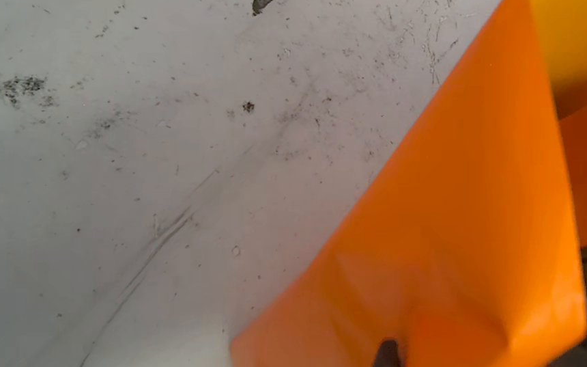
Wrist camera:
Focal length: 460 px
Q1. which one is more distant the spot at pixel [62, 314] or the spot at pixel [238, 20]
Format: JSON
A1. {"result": "spot at pixel [238, 20]"}

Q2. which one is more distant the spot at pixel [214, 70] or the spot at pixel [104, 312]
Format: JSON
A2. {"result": "spot at pixel [214, 70]"}

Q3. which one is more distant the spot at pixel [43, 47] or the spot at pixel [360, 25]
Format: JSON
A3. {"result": "spot at pixel [360, 25]"}

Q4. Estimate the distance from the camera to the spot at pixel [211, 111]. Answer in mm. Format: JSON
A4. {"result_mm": 261}

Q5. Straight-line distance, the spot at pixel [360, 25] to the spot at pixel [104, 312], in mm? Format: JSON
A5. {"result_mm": 202}

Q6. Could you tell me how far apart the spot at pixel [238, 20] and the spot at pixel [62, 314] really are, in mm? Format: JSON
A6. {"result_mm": 158}

